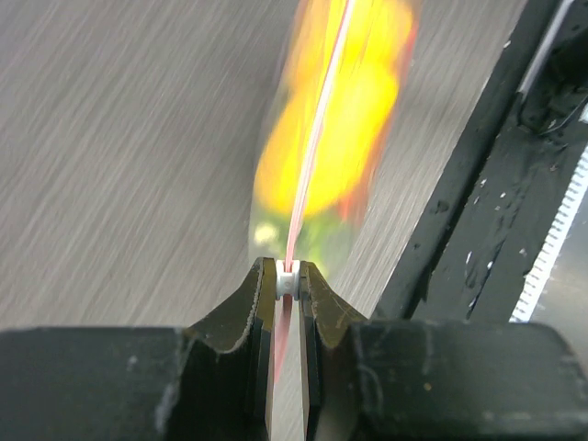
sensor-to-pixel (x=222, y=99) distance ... 42.0 centimetres
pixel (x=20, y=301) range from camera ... 37.9 centimetres
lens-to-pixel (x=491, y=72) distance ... 45.6 centimetres
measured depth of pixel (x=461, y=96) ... 44.5 centimetres
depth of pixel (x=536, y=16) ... 47.1 centimetres
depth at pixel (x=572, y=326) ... 42.1 centimetres
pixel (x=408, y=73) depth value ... 44.2 centimetres
